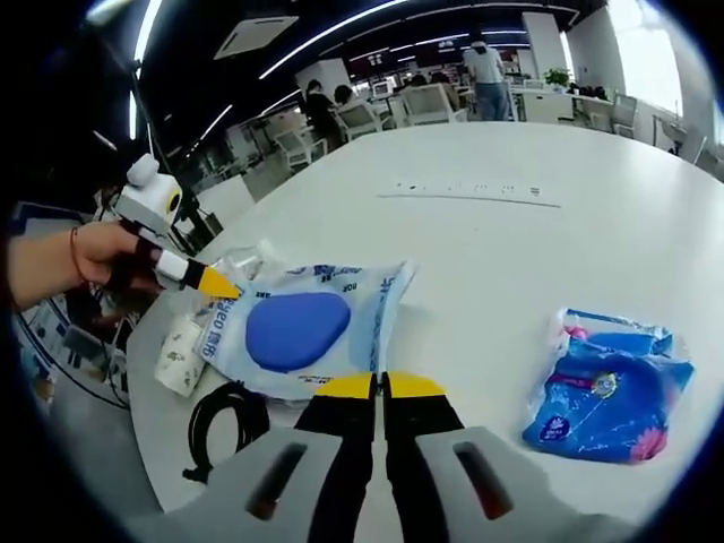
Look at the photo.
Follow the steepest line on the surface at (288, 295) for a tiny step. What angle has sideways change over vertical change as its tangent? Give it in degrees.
85

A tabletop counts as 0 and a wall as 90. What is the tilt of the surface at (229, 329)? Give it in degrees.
22

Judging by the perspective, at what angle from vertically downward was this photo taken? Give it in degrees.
51

